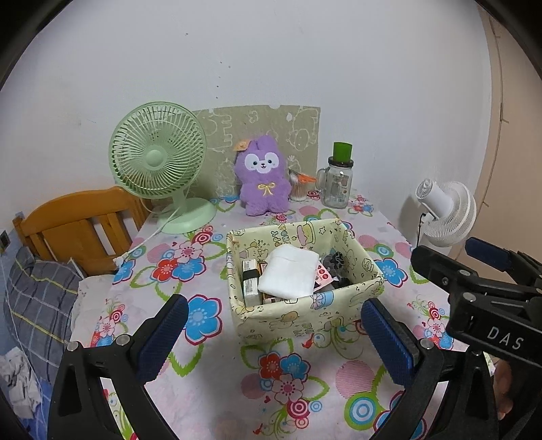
the yellow cartoon-print fabric box @ (304,314) range from camera (cm) = 22.7
the dark scrunchie @ (334,261) distance from the white fan @ (447,210) (cm) = 64.9
extra camera distance the green desk fan @ (158,158) compared to the folded white cloth @ (290,274) (cm) = 6.6
the white fan @ (447,210) depth (cm) = 58.9
range the green desk fan @ (158,158) to the yellow cartoon-print fabric box @ (304,314) (cm) = 36.9
the green lid @ (342,152) range from camera (cm) = 49.8
Euclidean the surface at (109,182)–the surface at (99,211) (cm) = 11.5
the purple plush toy @ (262,179) to the folded white cloth @ (290,274) dist (cm) = 32.2
